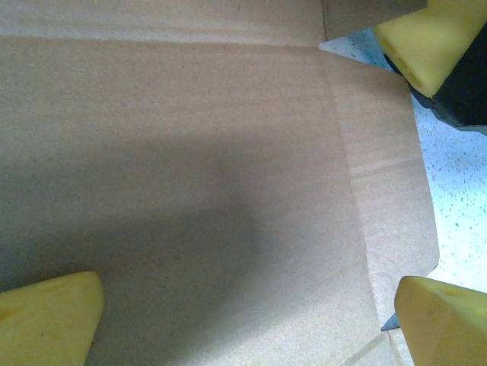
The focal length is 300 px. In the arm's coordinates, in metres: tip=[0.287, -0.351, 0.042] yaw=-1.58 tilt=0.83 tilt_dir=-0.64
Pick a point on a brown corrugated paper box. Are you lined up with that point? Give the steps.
Brown corrugated paper box: at (218, 164)
Spot straight below the gripper: (209, 279)
Gap right in the picture ≈ 0.003 m
Gap up in the picture ≈ 0.047 m
Picture right, in the arm's axes = (cos(yaw), sin(yaw)) = (cos(-1.58), sin(-1.58)) = (-0.009, -1.000)
Picture up, in the arm's axes = (-sin(yaw), cos(yaw)) = (1.000, -0.009)
Move = gap right · picture right + gap up · picture up = 0.003 · (-0.009, -1.000) + 0.047 · (1.000, -0.009) = (0.047, -0.003) m
New position = tip + move = (0.287, -0.351) + (0.047, -0.003) = (0.334, -0.354) m
Distance to move = √(0.047² + (-0.003)²) = 0.047 m
Lined up (within 0.02 m)? 0.047 ≥ 0.02, so no
